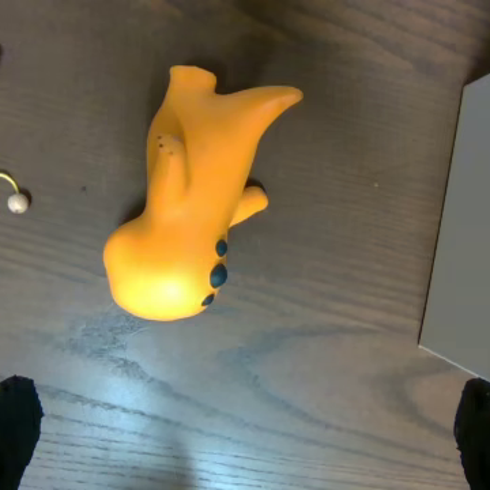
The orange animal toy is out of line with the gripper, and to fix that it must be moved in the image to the right.
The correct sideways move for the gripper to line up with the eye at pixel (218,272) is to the left.
